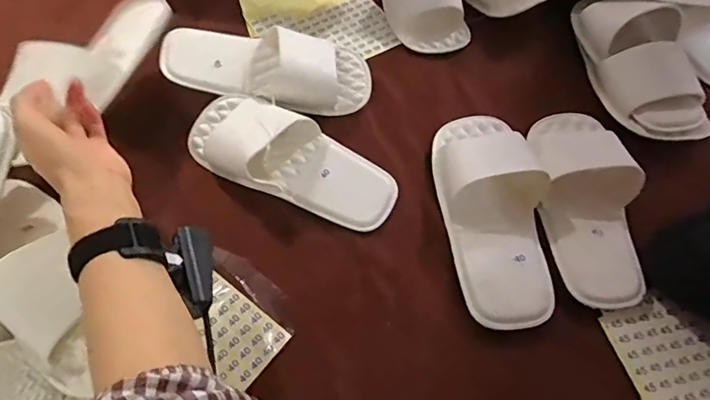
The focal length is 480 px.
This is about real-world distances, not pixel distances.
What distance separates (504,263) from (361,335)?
0.486ft

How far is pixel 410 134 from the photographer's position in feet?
1.788

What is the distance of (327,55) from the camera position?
1.832ft

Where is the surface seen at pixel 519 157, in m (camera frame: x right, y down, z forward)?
(0.171, -0.044, 0.500)

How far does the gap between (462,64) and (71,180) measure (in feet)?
1.486

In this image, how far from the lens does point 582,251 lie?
1.491 ft

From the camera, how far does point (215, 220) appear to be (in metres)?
0.491

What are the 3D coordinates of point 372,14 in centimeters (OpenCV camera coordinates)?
(2.5, -25.5, 66.3)

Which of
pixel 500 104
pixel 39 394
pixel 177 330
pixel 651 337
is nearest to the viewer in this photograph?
pixel 177 330

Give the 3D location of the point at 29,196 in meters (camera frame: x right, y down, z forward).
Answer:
(-0.328, -0.004, 0.484)

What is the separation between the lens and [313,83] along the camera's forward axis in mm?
551

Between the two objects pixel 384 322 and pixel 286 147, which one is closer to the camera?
pixel 384 322

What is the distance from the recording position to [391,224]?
482 mm

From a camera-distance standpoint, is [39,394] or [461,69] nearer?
[39,394]

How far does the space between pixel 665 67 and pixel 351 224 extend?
39.9 centimetres

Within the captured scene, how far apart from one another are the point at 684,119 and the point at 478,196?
0.252 meters

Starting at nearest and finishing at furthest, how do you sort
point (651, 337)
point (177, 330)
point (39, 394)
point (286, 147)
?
point (177, 330) → point (39, 394) → point (651, 337) → point (286, 147)

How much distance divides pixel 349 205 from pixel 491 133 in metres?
0.184

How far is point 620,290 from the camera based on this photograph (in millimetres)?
440

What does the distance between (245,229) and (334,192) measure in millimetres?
97

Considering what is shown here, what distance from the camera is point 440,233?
1.550 ft

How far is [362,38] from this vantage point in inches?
25.18

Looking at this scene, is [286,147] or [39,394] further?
[286,147]
